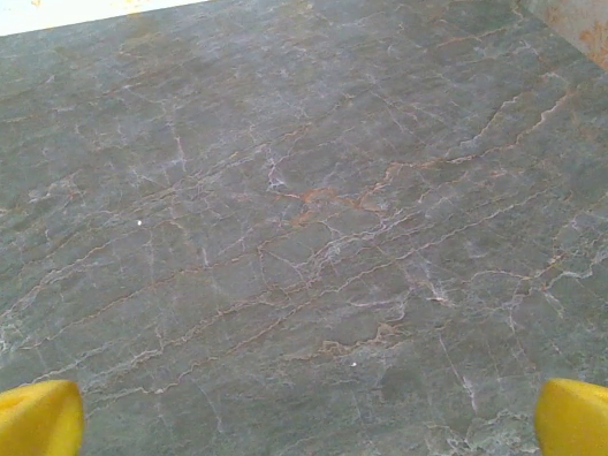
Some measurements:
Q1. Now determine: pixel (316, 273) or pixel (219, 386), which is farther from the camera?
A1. Pixel (316, 273)

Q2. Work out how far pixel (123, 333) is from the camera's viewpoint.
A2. Approximately 7.4 inches

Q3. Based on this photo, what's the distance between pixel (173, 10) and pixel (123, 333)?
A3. Approximately 12.1 inches

